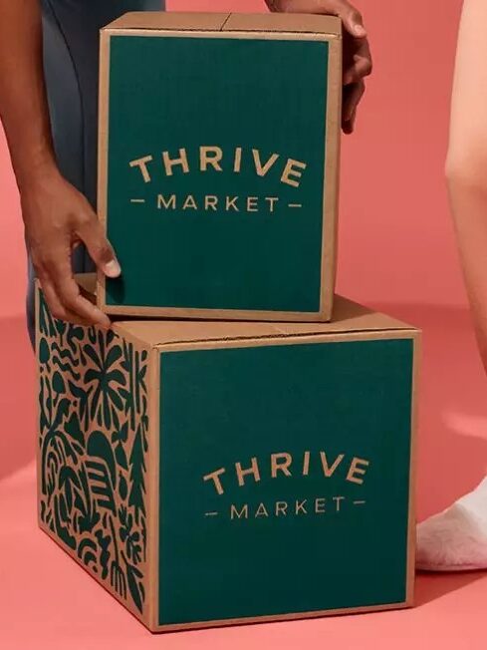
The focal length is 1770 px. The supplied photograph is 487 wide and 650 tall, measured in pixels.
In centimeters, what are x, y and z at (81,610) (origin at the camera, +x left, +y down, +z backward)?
(18, 32, -198)

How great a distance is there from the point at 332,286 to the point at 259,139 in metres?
0.18

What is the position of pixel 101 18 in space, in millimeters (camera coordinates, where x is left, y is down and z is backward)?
(185, -398, -2299)

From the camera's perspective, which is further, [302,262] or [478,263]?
[302,262]

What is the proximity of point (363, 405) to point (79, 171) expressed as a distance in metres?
0.64

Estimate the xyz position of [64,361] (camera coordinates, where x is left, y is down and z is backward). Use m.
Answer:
(0.21, 0.04, -2.08)

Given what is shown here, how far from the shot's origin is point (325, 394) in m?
1.88

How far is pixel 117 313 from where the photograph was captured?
6.32 feet

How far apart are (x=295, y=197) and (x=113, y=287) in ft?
0.73

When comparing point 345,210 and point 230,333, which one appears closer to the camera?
point 230,333

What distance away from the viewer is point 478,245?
1608mm

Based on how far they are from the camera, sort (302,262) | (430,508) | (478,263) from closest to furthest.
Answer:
(478,263) → (302,262) → (430,508)

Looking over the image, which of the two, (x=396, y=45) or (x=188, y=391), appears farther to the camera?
(x=396, y=45)

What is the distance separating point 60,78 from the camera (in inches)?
91.7

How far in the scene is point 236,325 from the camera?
6.19ft

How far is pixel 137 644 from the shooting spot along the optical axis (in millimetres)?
1891

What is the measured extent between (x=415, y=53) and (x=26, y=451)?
1531 mm

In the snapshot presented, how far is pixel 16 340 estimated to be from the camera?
302 cm

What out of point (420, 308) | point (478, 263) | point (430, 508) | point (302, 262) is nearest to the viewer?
point (478, 263)

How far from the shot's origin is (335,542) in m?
1.92

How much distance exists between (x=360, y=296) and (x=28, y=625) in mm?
1433

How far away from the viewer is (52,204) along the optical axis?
1954mm

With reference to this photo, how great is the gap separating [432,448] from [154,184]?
0.79 metres
